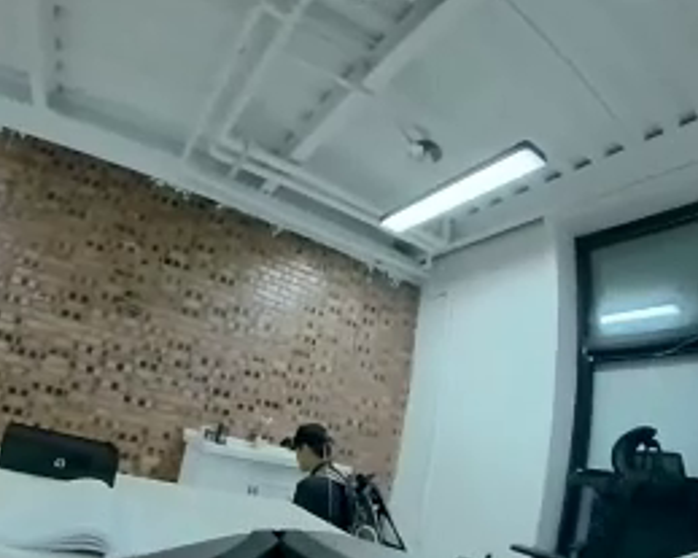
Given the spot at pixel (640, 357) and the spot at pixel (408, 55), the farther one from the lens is the spot at pixel (640, 357).
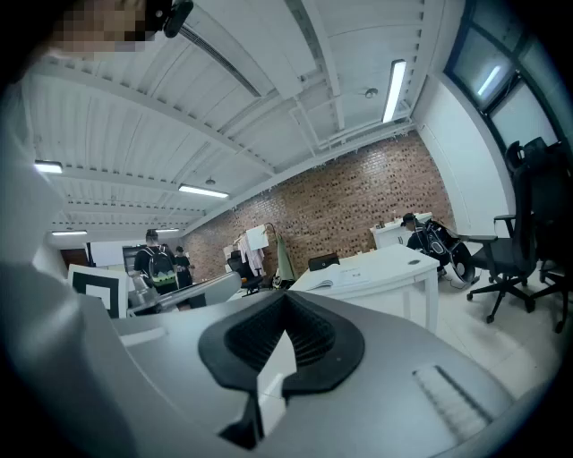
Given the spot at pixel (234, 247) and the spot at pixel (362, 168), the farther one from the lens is the spot at pixel (234, 247).
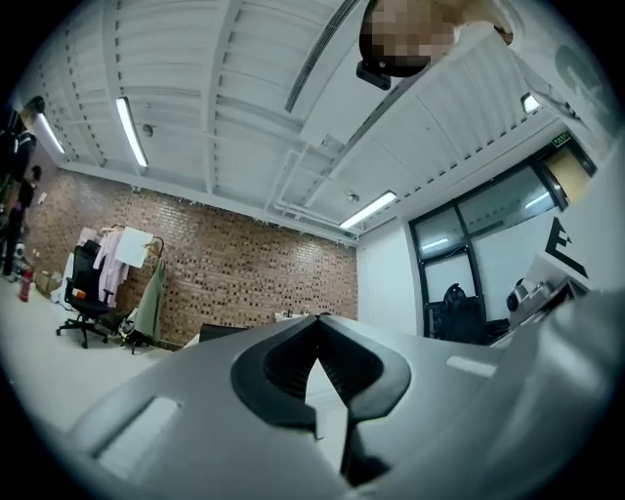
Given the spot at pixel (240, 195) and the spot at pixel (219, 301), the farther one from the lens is the spot at pixel (240, 195).
